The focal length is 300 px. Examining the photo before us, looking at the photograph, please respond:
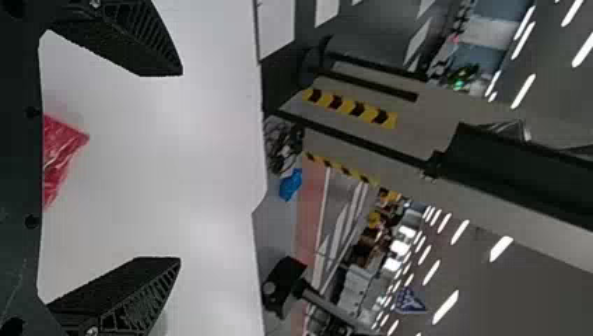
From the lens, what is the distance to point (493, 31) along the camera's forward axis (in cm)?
1240.8

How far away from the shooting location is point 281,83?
2.208 meters

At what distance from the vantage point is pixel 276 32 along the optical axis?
1.900 metres

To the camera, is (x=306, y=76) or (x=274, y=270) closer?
(x=306, y=76)

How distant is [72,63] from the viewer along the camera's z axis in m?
0.296

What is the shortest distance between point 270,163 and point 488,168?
1554 mm

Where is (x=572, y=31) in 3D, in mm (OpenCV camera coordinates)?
(5221, -2557, 5703)

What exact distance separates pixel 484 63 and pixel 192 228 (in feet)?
49.710

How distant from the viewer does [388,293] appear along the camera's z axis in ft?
32.341

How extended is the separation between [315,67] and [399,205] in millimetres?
9668

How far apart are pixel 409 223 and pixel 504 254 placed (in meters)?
5.878

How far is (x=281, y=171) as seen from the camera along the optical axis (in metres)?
2.702

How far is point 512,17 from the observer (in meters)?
11.902

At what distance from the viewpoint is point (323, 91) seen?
2512mm

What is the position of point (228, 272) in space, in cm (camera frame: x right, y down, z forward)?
(-18.9, 29.5, 84.3)

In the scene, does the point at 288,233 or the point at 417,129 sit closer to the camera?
the point at 417,129

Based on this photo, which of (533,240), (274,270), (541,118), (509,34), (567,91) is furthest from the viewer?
(509,34)

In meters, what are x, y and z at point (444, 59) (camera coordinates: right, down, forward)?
(4.918, -3.575, 10.059)

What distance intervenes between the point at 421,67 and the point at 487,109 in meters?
7.084

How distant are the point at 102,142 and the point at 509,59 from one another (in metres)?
13.456

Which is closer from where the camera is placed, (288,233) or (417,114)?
(417,114)

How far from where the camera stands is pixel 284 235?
3.562m

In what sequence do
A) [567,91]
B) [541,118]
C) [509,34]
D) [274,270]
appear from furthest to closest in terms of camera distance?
[509,34] → [567,91] → [274,270] → [541,118]
